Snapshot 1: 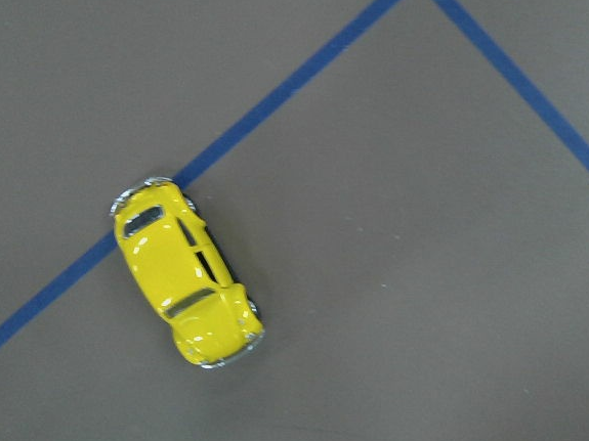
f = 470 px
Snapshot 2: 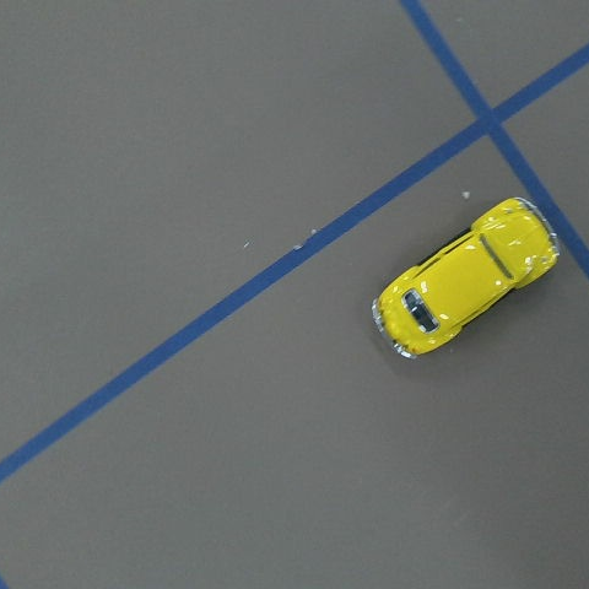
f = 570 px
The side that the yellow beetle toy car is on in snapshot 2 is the right.
